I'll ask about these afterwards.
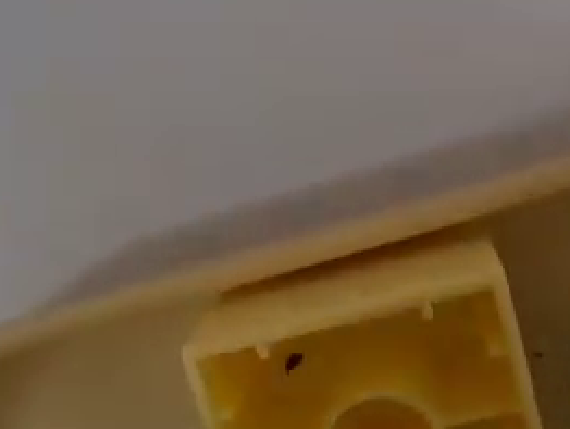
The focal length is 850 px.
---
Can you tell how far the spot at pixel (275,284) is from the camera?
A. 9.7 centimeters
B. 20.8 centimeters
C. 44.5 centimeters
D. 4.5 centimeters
A. 9.7 centimeters
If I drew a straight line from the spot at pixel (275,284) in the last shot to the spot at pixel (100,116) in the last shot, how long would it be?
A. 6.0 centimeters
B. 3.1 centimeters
B. 3.1 centimeters
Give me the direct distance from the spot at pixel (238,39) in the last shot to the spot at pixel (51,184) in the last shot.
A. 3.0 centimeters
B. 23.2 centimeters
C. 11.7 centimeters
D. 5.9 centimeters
A. 3.0 centimeters
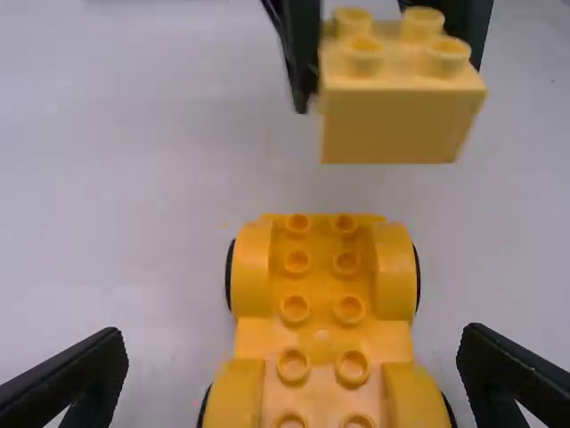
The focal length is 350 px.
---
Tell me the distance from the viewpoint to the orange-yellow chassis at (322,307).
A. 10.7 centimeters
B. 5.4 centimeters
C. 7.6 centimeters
A. 10.7 centimeters
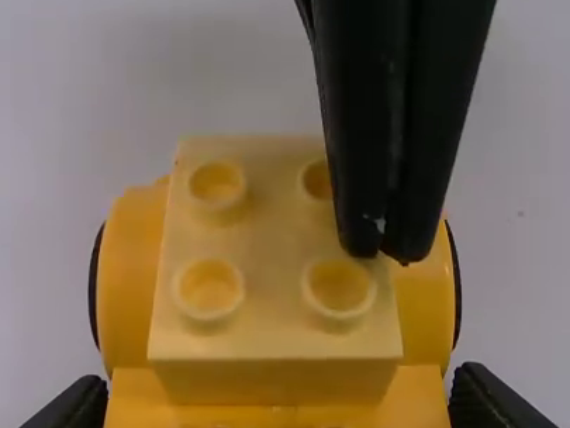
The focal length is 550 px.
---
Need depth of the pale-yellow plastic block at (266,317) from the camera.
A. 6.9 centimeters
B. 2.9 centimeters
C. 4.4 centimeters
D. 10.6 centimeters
A. 6.9 centimeters
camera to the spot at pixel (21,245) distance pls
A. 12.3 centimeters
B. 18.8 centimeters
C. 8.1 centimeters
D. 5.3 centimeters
A. 12.3 centimeters
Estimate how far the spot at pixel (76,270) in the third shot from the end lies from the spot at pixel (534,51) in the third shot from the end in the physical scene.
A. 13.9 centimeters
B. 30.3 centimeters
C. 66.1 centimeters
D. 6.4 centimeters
D. 6.4 centimeters
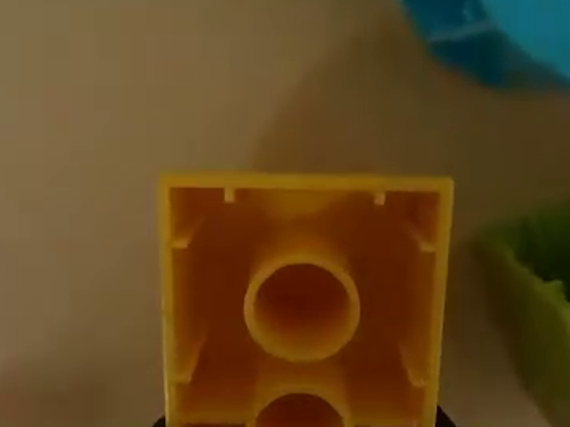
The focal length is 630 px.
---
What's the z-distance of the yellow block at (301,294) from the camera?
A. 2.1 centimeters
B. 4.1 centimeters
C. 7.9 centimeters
C. 7.9 centimeters
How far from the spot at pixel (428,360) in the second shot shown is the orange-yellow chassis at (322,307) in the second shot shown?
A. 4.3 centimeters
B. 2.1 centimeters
A. 4.3 centimeters
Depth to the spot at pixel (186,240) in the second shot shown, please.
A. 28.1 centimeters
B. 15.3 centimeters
B. 15.3 centimeters
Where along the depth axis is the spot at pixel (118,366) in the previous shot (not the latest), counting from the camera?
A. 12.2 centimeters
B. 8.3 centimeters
B. 8.3 centimeters
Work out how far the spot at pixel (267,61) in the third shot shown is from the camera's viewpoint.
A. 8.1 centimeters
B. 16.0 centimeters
B. 16.0 centimeters
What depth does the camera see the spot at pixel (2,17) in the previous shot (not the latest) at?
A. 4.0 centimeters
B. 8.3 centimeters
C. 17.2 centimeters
C. 17.2 centimeters
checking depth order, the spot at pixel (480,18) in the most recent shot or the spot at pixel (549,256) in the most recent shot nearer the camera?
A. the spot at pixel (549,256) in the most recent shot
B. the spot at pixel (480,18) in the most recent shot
B. the spot at pixel (480,18) in the most recent shot
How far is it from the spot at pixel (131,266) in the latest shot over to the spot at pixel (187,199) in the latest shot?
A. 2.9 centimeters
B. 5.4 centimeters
A. 2.9 centimeters
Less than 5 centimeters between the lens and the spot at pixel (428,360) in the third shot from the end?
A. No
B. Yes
A. No
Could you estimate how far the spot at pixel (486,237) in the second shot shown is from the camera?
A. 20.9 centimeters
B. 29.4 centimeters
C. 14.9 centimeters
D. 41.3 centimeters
C. 14.9 centimeters
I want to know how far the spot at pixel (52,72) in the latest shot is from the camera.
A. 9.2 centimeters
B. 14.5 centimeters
A. 9.2 centimeters
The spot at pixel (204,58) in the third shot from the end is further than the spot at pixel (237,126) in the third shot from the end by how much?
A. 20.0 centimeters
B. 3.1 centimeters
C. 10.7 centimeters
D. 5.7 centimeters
D. 5.7 centimeters
